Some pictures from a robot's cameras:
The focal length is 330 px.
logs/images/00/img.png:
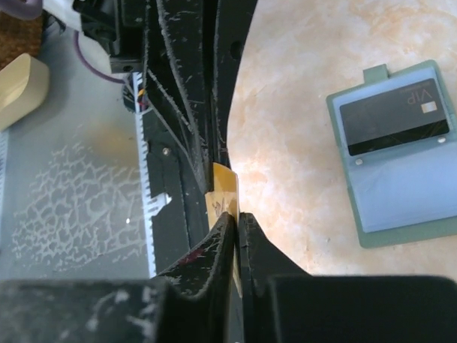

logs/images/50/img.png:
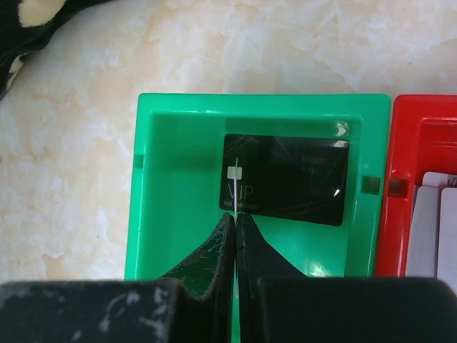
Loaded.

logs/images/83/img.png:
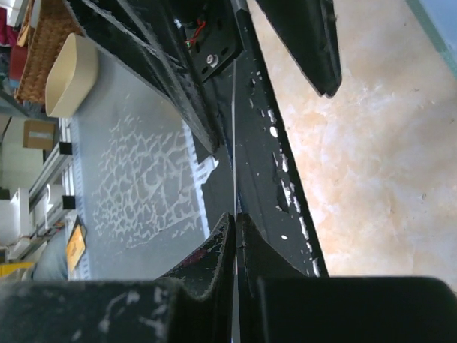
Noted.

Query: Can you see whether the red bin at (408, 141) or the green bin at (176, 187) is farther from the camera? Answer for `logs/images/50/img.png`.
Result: the green bin
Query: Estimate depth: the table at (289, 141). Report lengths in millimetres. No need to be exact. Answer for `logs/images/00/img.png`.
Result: 351 mm
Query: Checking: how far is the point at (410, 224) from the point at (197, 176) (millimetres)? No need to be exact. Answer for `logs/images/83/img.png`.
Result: 228 mm
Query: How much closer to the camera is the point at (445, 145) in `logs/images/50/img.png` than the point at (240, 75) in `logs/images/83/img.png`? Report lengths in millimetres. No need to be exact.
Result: 162 mm
